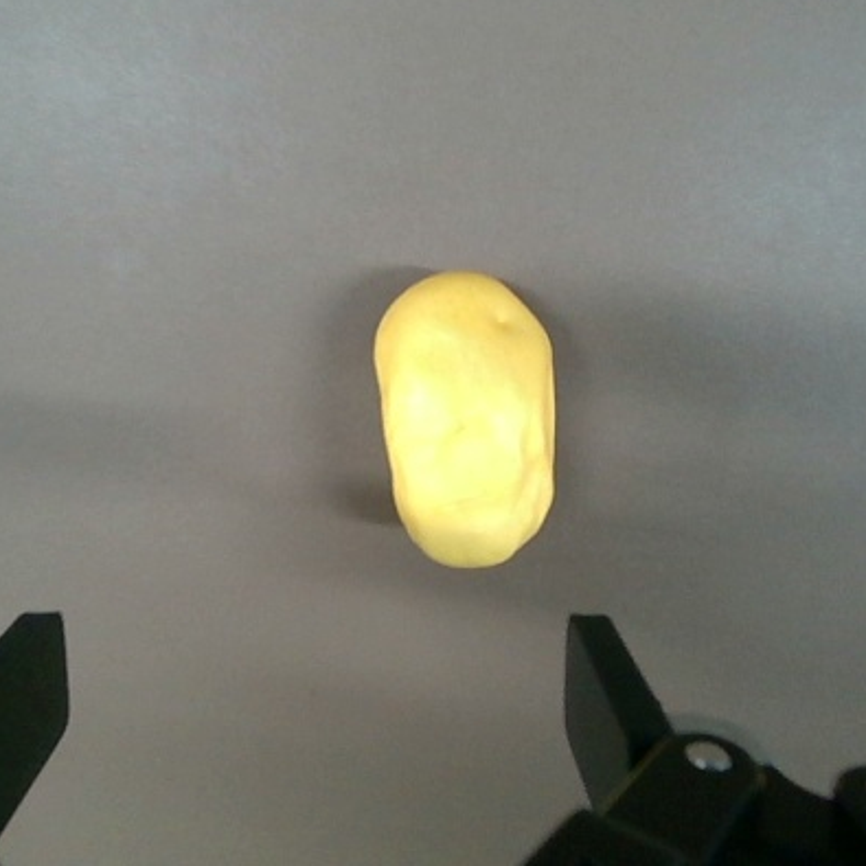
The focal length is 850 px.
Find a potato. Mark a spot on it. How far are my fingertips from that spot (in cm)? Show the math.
Where the fingertips would meet: pixel (317, 670), depth ≈ 16.4 cm
Potato: pixel (463, 356), depth ≈ 25.4 cm
Forward = object depth - fingertip depth = 25.4 - 16.4 = 9.0 cm
Right of the fingertips ≈ 3.8 cm
Down from the fingertips ≈ -6.0 cm
Total distance = √(forward² + right² + down²) = √(9.0² + 3.8² + (-6.0)²) = 11.5 cm
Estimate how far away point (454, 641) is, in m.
0.318
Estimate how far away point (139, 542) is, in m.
0.318
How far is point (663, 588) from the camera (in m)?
0.310
